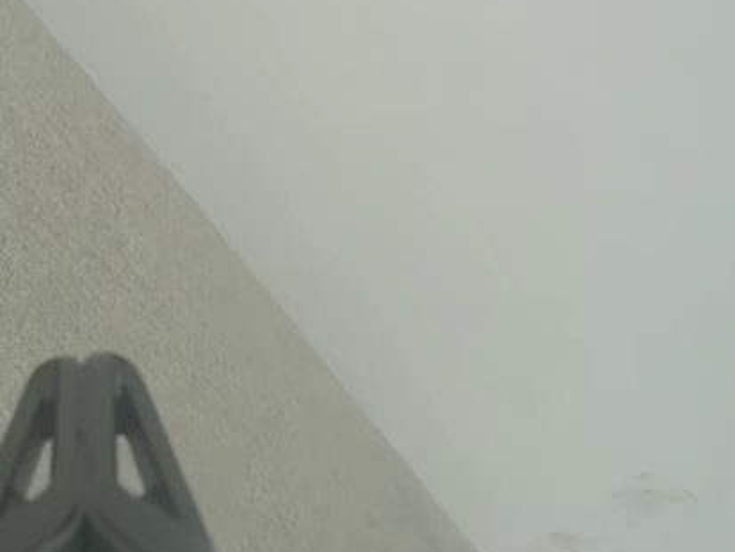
How far into the scene is the surface at (424, 503), counting from the camera? Reply in plain English. From the lens, the surface at (424, 503) is about 0.557 metres away.
What's the camera's distance to the surface at (419, 194)? Reply in plain English. The surface at (419, 194) sits 0.730 metres from the camera.
Quick check: how far is the surface at (447, 520) from the surface at (419, 194)? Reply in plain English. Taking depth into account, the surface at (447, 520) and the surface at (419, 194) are 0.266 metres apart.
Say which is more distant from the camera: the surface at (630, 540) or the surface at (178, 111). Reply in plain English. As for the surface at (630, 540) and the surface at (178, 111), the farther away is the surface at (630, 540).
Find the depth of the surface at (582, 95). Reply in plain English. The surface at (582, 95) has a depth from the camera of 0.698 metres.
Depth-wise, which is further back, the surface at (451, 150) or the surface at (447, 520)? Reply in plain English. Out of the surface at (451, 150) and the surface at (447, 520), the one further from the camera is the surface at (451, 150).
The surface at (424, 503) and the surface at (630, 540): distance? Reply in plain English. The 3D distance between the surface at (424, 503) and the surface at (630, 540) comes to 0.509 metres.
